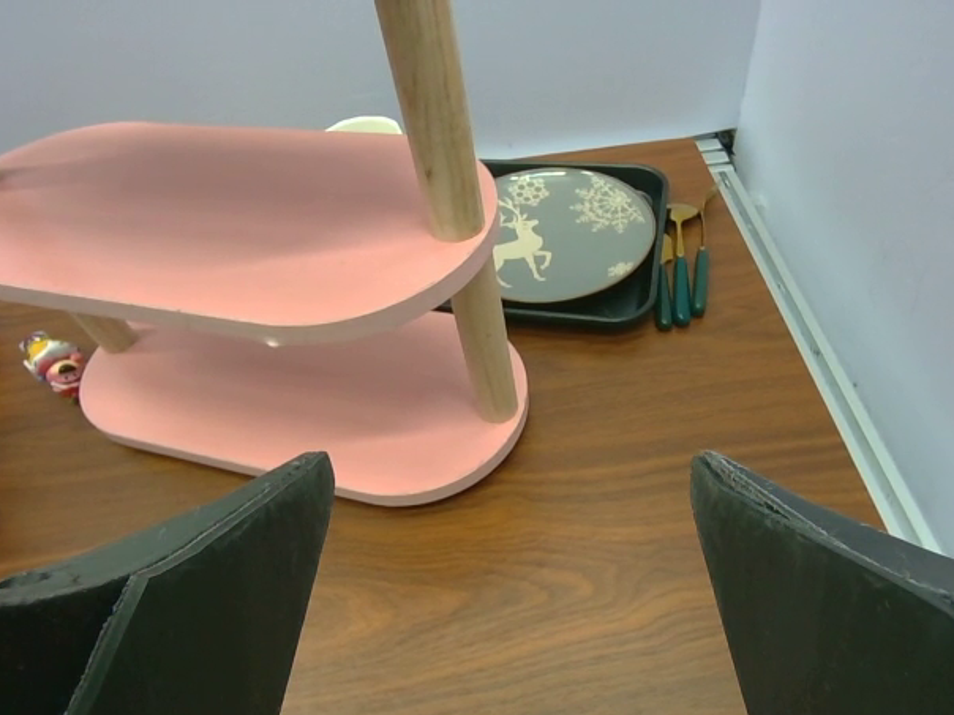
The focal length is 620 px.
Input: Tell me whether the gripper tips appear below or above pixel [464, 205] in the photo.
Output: below
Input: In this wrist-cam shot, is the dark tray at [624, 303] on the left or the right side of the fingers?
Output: right
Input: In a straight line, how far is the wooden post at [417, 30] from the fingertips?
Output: 19.0 centimetres
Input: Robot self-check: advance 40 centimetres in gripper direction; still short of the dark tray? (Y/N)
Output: N
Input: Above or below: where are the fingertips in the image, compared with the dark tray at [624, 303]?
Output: below
